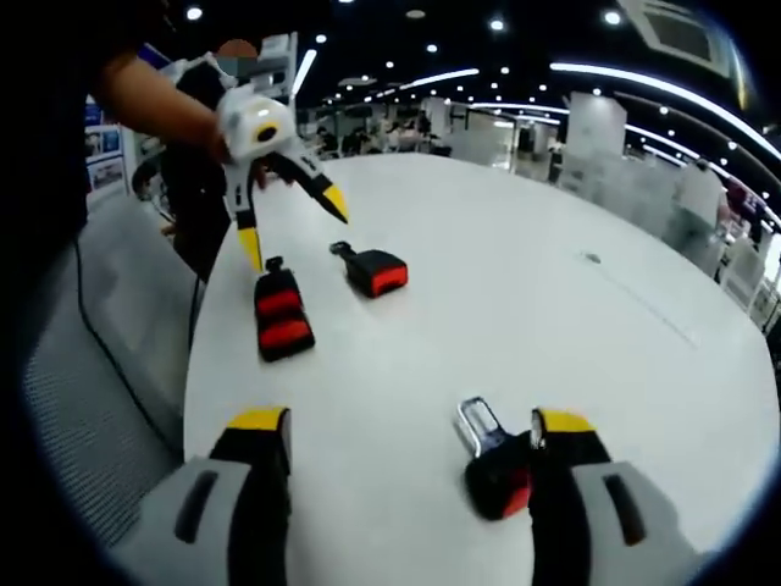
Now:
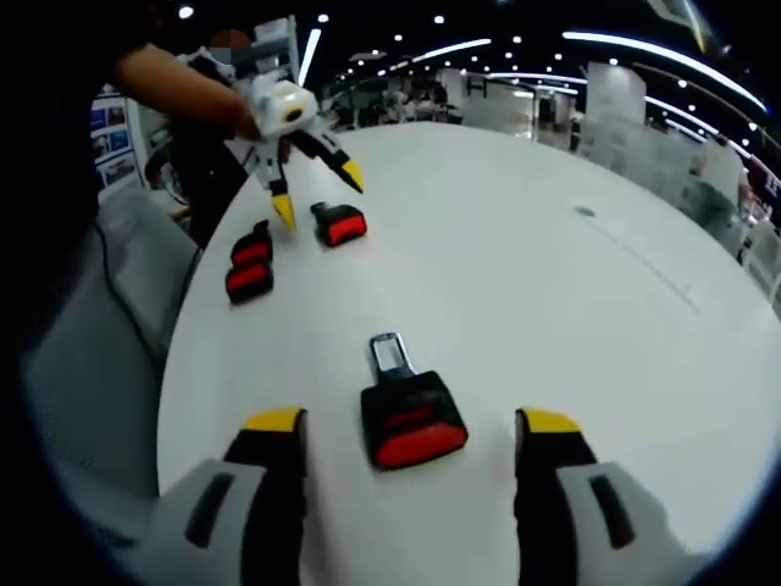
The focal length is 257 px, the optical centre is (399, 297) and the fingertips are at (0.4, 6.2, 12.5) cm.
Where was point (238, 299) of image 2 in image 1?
[272, 357]
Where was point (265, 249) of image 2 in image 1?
[295, 297]
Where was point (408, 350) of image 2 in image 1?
[495, 414]
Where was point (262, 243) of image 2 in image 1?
[290, 289]
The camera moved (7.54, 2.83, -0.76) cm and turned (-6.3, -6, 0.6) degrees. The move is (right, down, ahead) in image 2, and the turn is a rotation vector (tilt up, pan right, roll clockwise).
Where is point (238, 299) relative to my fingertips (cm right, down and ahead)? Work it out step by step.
In image 1: (272, 357)
Lens distortion: too large to triangulate
Depth ~ 22.8 cm
Right of the camera ~ -16.5 cm
Down from the camera ~ 0.2 cm
Offset = (right, down, depth) - fingertips = (-16.5, 0.2, 22.8) - (0.4, 6.2, 12.5) = (-16.9, -6.0, 10.3) cm
Is that point where the fingertips would close? no
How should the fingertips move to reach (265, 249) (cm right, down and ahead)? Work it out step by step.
In image 1: (295, 297)
Lens distortion: too large to triangulate
Depth ~ 26.7 cm
Right of the camera ~ -15.6 cm
Down from the camera ~ -5.6 cm
Offset = (right, down, depth) - fingertips = (-15.6, -5.6, 26.7) - (0.4, 6.2, 12.5) = (-16.0, -11.8, 14.2) cm
Is that point where the fingertips would close? no
